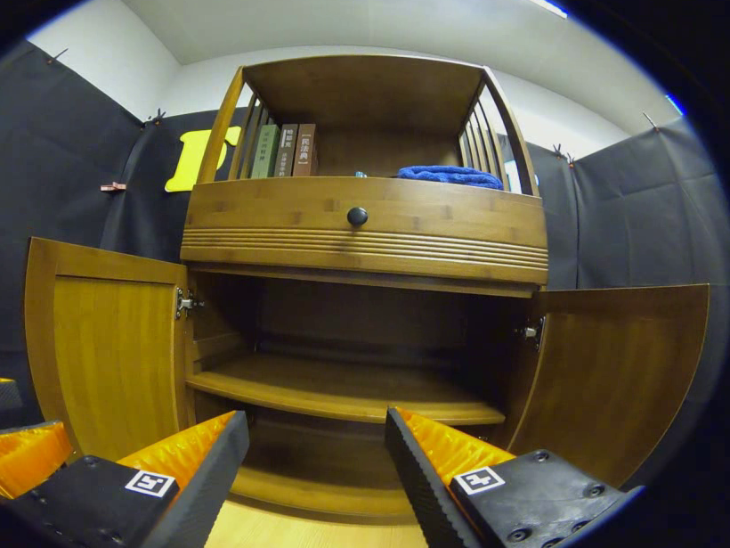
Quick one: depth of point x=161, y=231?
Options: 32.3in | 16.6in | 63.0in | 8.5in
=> 32.3in
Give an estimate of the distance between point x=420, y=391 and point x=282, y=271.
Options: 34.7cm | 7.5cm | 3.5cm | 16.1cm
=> 34.7cm
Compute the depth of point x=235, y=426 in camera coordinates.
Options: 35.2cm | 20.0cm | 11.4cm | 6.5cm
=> 11.4cm
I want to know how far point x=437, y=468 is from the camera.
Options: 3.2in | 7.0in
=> 3.2in
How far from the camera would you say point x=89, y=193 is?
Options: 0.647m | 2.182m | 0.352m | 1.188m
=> 0.647m
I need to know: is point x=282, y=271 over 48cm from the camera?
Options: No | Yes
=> No
